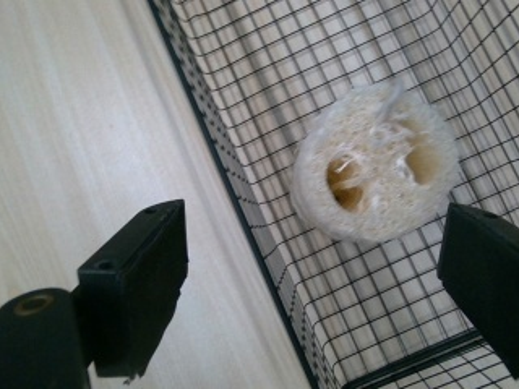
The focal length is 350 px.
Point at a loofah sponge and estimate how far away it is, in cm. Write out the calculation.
Pixel: (373, 172)
Edge pixels: (340, 101), (405, 232)
Size in the image = √((405 - 340)² + (232 - 101)²) = 146 px
Actual size ≈ 5.7 cm
Distance from the camera = focal length × actual size / size in the image = 350 × 5.7 / 146 = 13.7 cm
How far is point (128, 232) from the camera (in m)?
0.079
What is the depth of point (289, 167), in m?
0.220
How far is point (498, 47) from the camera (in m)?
0.215
